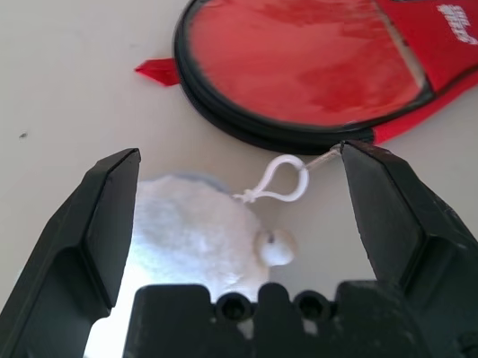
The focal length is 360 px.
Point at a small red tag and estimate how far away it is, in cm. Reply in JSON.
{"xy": [159, 70], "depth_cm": 25.3}
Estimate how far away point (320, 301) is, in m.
0.062
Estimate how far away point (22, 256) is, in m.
0.185
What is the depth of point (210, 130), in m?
0.229
